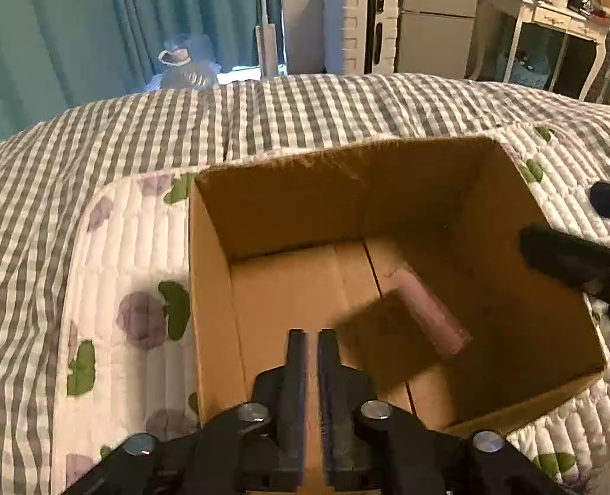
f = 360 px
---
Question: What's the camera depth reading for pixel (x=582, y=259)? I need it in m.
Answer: 0.090 m.

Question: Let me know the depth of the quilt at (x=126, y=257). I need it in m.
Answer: 0.290 m.

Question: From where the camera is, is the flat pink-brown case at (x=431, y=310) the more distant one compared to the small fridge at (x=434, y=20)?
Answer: No.

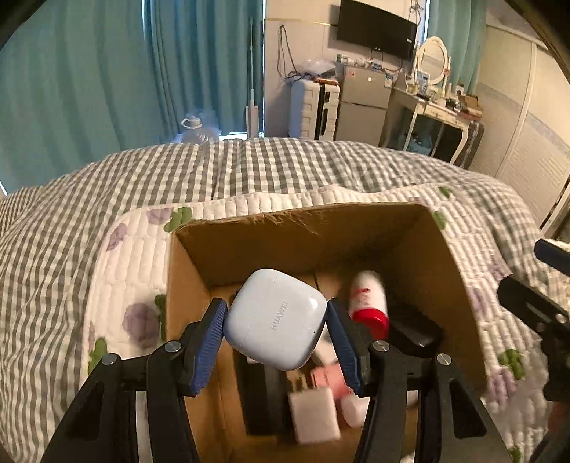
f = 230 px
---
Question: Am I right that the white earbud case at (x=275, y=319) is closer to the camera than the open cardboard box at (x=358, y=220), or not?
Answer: Yes.

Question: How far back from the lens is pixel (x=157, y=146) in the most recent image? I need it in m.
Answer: 0.377 m.

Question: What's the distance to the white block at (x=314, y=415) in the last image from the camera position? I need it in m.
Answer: 0.144 m.

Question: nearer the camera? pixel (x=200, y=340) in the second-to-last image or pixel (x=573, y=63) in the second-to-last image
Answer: Pixel (x=200, y=340) in the second-to-last image.

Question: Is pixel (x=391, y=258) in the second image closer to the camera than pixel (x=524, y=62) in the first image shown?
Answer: Yes.

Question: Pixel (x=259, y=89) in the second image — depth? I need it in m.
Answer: 1.666 m.

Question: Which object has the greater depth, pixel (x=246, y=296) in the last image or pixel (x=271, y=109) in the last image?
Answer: Pixel (x=271, y=109) in the last image.

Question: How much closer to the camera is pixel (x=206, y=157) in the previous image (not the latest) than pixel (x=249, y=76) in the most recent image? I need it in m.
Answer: 1.214 m.

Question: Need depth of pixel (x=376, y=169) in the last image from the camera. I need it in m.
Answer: 0.368 m.

